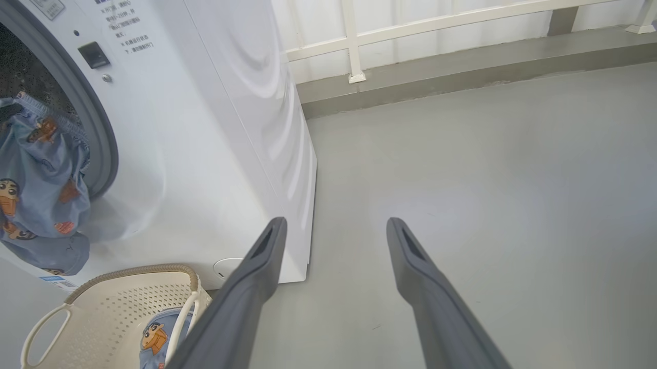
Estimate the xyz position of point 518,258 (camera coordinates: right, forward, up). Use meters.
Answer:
(0.338, 0.438, -0.131)

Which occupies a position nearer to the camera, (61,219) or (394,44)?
(61,219)

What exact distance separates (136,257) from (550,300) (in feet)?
2.246

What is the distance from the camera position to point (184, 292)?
1.553ft

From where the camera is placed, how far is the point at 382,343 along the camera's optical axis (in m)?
0.392

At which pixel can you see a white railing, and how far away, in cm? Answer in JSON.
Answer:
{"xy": [354, 40], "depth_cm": 91.5}

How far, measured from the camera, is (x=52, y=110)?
30.6 cm

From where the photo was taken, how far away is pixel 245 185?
314 mm

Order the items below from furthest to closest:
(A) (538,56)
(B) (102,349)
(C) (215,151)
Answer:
(A) (538,56) > (B) (102,349) > (C) (215,151)

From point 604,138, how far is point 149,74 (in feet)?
3.036

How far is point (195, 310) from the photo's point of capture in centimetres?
37.8

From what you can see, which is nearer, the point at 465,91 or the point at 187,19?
the point at 187,19

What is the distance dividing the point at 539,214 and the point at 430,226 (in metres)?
0.210

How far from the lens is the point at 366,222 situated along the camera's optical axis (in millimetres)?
580

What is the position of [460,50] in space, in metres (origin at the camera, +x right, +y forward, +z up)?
(0.567, 1.061, 0.570)

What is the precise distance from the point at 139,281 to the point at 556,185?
2.840 feet

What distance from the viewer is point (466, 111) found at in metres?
0.827

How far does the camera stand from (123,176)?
1.091 ft
